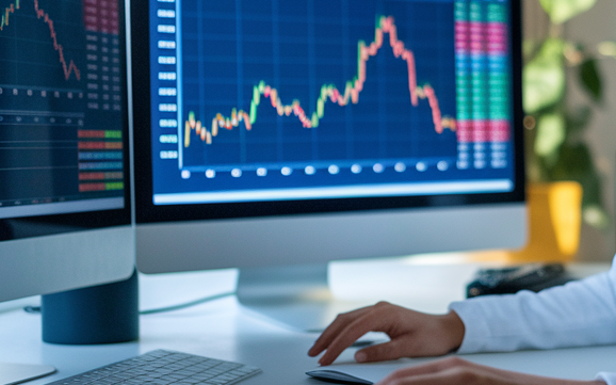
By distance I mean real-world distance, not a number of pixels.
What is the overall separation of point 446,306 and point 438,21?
1.42 ft

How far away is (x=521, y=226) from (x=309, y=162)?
0.37m

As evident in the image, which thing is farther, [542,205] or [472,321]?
[542,205]

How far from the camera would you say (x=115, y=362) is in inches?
41.5

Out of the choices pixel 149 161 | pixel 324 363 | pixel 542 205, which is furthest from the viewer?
pixel 542 205

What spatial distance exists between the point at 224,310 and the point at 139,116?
0.36 metres

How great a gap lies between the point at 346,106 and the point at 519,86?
0.30m

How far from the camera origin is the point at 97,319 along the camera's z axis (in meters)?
1.20

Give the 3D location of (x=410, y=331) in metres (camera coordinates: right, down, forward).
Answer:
(0.12, 0.16, 1.09)

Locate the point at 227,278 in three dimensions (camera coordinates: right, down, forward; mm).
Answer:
(-154, 168, 1875)

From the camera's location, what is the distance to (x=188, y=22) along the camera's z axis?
126 cm

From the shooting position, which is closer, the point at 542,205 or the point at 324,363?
the point at 324,363

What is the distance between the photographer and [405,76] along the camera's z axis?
4.54 feet

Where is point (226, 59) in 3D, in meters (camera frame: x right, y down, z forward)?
(-0.11, -0.18, 1.28)

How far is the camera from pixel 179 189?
1261 mm

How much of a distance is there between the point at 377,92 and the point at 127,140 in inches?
14.4

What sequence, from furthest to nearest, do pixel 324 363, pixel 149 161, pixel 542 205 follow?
pixel 542 205 > pixel 149 161 > pixel 324 363

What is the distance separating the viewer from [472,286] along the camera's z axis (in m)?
1.36

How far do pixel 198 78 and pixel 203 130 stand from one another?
0.23 feet

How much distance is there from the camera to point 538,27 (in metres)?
3.25

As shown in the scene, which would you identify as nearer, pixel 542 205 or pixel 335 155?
pixel 335 155

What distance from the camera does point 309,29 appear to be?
1.32 metres

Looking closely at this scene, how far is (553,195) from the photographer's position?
243cm
